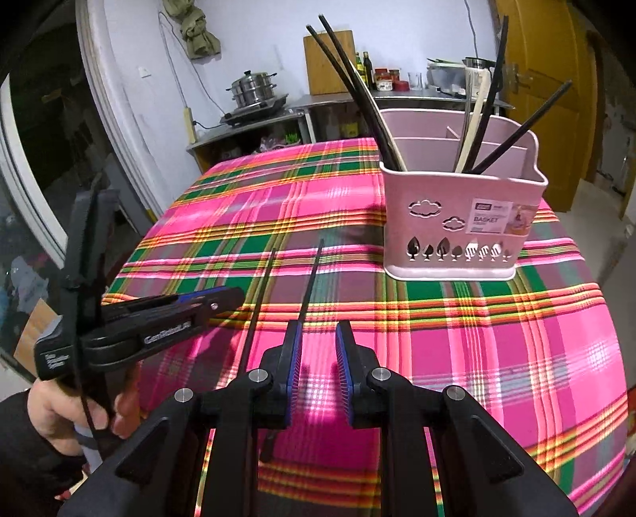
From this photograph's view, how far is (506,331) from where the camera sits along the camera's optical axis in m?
0.161

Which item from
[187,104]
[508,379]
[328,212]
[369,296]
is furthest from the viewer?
[187,104]

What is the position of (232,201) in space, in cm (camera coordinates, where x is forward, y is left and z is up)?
(42.6, 15.7, 12.4)

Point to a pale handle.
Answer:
[473, 127]

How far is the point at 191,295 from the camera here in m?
0.189

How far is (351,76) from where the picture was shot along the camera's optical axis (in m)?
0.138

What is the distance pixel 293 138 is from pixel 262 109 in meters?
0.240

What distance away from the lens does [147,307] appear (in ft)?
0.550

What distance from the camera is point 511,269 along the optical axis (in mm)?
192

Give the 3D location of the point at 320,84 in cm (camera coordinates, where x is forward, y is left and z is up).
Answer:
(123.6, -2.6, 115.7)

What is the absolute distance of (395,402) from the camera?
6.5 cm

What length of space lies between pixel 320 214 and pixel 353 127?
1.319 meters

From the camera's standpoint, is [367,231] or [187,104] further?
[187,104]

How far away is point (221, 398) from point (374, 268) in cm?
20.1

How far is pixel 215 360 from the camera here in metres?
0.208

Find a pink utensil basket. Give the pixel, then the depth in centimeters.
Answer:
[457, 223], 17.3 centimeters

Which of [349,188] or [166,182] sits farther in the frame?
[166,182]

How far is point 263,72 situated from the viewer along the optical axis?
105.0 cm

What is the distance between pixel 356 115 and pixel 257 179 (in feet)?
3.890
